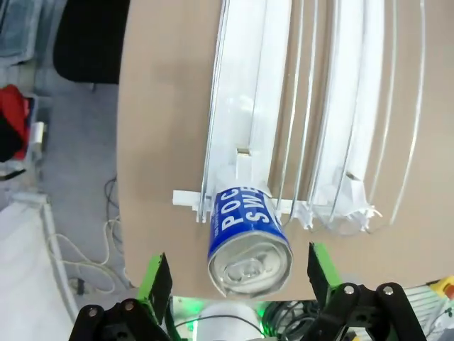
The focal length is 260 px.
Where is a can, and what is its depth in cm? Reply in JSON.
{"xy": [250, 251], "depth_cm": 14.3}
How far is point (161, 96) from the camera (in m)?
0.249
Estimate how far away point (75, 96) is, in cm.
107.9
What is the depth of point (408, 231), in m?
0.311
